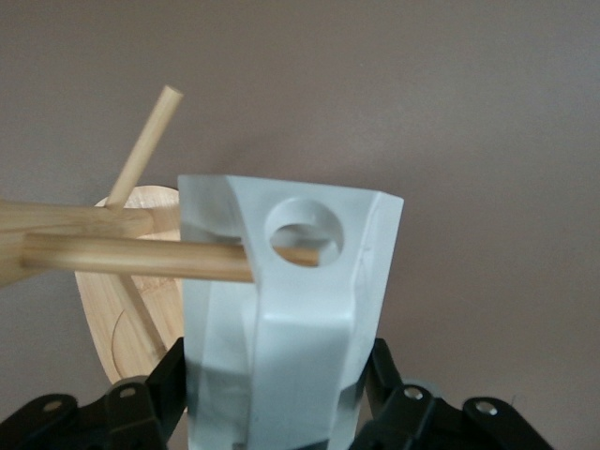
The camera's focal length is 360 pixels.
rack peg visible: true
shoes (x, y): not in the image
